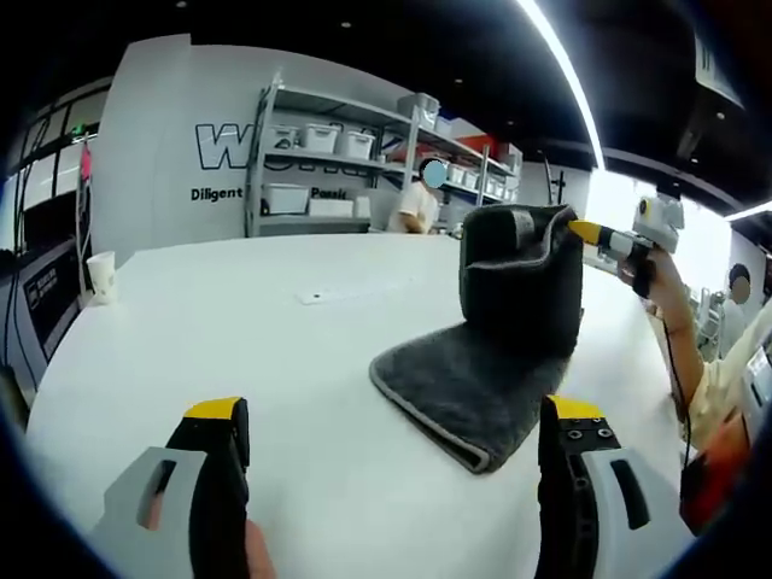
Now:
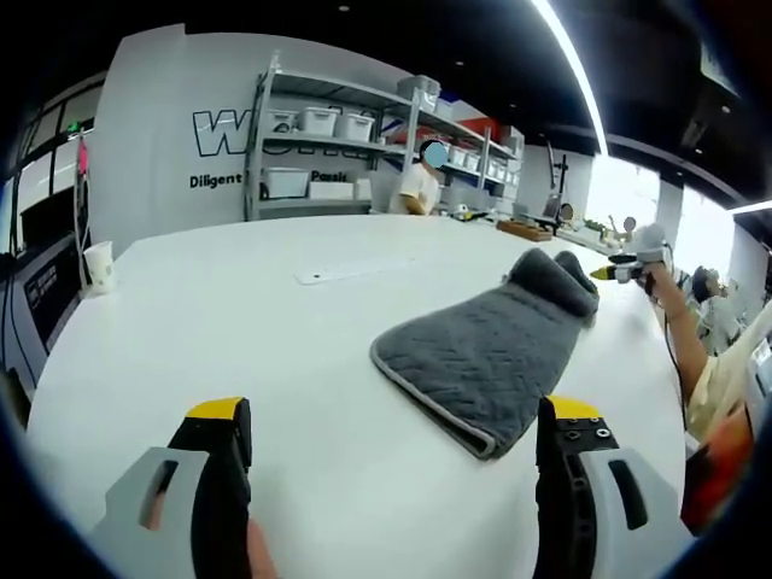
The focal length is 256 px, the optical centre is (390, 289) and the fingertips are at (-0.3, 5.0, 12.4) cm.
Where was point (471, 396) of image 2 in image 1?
[465, 413]
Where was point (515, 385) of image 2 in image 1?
[509, 402]
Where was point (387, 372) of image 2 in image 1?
[386, 391]
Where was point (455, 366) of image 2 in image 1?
[451, 385]
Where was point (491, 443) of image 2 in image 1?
[485, 458]
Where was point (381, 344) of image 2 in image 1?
[380, 364]
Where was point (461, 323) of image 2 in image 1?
[456, 344]
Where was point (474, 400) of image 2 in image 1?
[469, 418]
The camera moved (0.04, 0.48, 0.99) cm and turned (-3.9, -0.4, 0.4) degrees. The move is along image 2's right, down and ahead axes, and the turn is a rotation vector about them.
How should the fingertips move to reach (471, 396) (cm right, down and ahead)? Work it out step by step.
Match in image 1: (465, 413)
Lens distortion: too large to triangulate
Depth by eye ≈ 18.9 cm
Right of the camera ≈ 6.6 cm
Down from the camera ≈ 8.8 cm
From the fingertips = (right, down, depth) - fingertips = (6.6, 8.8, 18.9) - (-0.3, 5.0, 12.4) = (6.9, 3.8, 6.5) cm
Would the fingertips close on that exact spot? no
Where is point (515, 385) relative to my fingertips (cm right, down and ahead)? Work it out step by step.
Match in image 1: (509, 402)
Lens distortion: too large to triangulate
Depth by eye ≈ 20.2 cm
Right of the camera ≈ 11.4 cm
Down from the camera ≈ 8.8 cm
From the fingertips = (right, down, depth) - fingertips = (11.4, 8.8, 20.2) - (-0.3, 5.0, 12.4) = (11.7, 3.8, 7.8) cm
Would the fingertips close on that exact spot? no
